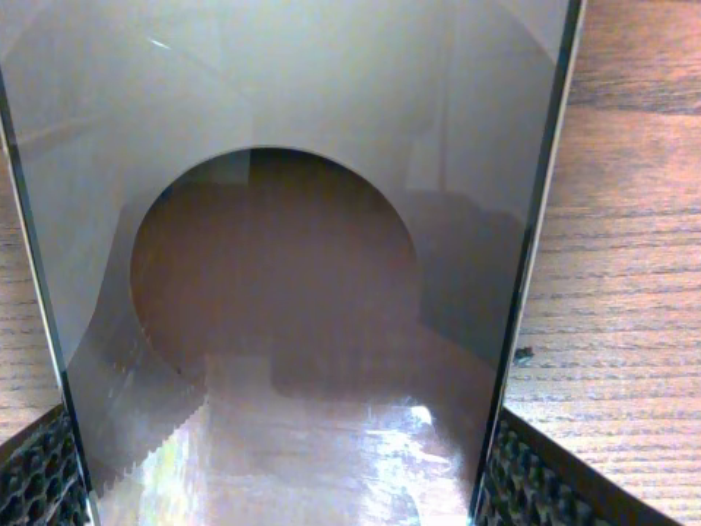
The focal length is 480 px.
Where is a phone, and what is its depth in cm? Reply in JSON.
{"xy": [282, 154], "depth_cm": 6.8}
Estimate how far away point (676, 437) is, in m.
0.095
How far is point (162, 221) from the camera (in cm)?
7.2
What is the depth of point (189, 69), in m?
0.064
